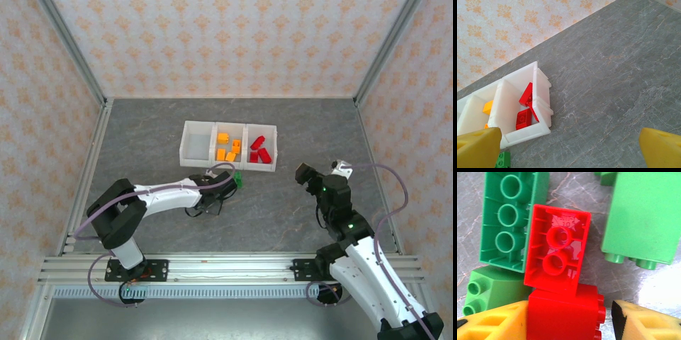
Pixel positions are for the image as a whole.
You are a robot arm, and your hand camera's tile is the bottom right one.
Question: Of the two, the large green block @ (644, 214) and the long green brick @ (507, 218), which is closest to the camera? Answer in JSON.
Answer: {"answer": "large green block"}

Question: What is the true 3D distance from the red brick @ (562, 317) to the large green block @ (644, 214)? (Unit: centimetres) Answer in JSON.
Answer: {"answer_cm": 6}

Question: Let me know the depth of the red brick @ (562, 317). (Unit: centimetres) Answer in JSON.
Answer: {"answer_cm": 8}

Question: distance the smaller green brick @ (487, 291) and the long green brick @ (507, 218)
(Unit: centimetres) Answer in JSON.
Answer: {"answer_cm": 5}

